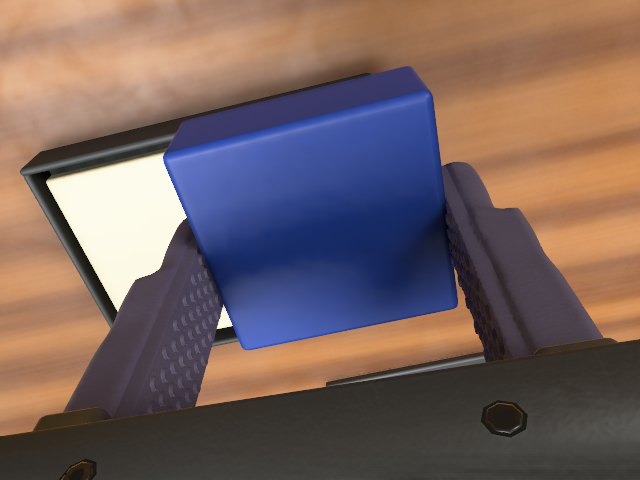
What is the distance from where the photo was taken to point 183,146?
119 millimetres

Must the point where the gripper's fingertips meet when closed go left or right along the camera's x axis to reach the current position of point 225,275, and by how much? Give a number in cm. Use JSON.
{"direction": "left", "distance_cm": 2.6}

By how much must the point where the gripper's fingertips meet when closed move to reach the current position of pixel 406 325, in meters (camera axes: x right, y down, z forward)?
(0.056, 0.063, 0.202)

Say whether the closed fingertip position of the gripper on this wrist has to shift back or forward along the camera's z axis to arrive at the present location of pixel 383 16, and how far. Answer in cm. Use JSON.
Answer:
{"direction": "forward", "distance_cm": 10.0}

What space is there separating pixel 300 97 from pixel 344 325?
6.2 centimetres

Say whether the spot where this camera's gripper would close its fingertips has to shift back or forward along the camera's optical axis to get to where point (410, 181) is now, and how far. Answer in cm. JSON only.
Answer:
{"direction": "back", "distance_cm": 3.0}

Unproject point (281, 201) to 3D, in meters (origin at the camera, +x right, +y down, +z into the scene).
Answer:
(-0.009, -0.009, 0.125)

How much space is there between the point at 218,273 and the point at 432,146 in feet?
0.201

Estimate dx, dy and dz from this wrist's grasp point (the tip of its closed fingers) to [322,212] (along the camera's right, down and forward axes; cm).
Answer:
(-0.2, -0.1, -2.6)

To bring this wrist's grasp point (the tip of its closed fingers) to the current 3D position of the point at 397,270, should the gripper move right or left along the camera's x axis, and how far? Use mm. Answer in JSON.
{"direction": "right", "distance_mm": 18}

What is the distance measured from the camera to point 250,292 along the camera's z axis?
0.453ft

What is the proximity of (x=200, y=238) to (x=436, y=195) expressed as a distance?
58 millimetres

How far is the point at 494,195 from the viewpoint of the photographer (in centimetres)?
30.6

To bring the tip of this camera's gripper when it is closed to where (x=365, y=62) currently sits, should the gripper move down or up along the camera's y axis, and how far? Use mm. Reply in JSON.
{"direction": "up", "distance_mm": 83}

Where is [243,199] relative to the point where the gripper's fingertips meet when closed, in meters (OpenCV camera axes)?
(-0.020, -0.004, -0.029)

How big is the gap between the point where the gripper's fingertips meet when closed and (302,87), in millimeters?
137

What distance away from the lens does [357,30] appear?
0.256 meters

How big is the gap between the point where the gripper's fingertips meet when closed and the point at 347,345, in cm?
22.4

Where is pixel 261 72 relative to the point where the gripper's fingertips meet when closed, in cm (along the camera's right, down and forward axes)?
(-3.2, -7.8, 11.2)

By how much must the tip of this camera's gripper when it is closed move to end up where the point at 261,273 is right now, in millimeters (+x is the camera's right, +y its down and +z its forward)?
(-17, 15, -18)
